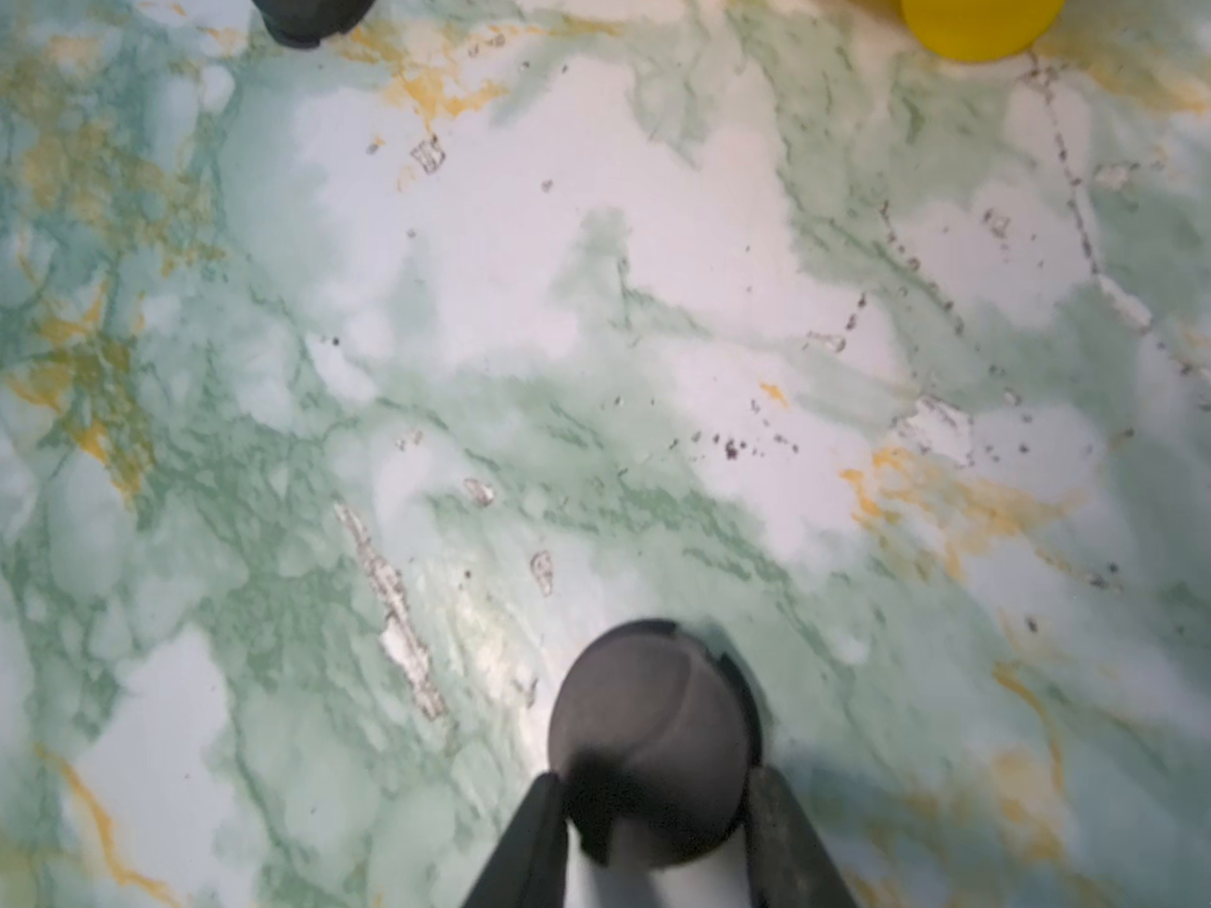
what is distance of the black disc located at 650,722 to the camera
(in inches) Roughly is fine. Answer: about 4 inches
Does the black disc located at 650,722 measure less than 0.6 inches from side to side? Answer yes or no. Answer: no
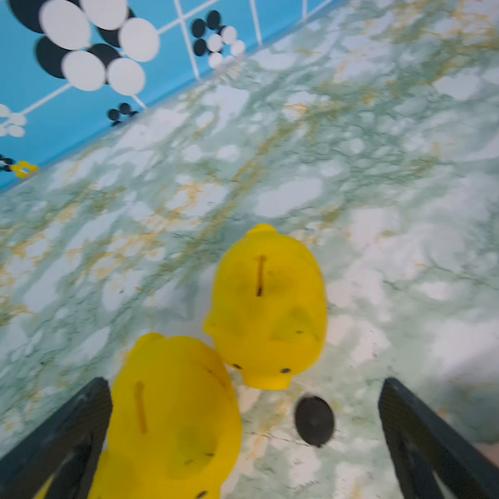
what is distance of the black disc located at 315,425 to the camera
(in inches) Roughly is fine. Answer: about 10 inches
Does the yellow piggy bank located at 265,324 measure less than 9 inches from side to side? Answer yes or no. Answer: yes
